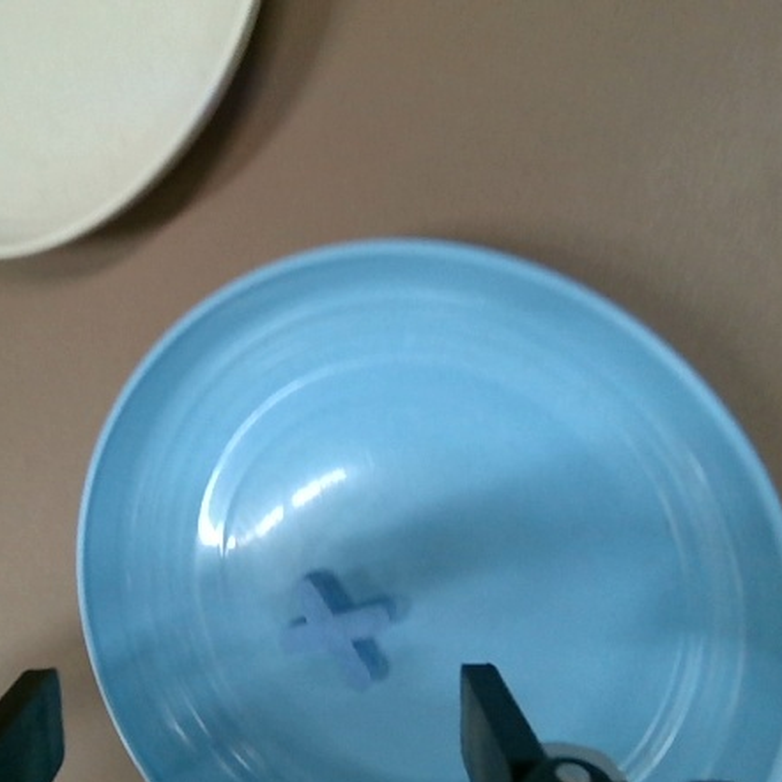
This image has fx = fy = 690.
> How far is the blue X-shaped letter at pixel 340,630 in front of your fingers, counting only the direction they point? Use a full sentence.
Projected onto the approach axis, the distance from the fingertips to the blue X-shaped letter at pixel 340,630 comes to 4.5 cm.
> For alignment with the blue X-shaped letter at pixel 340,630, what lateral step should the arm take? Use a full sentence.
To be in line with the blue X-shaped letter at pixel 340,630, the fingertips should slide 2.1 cm right.
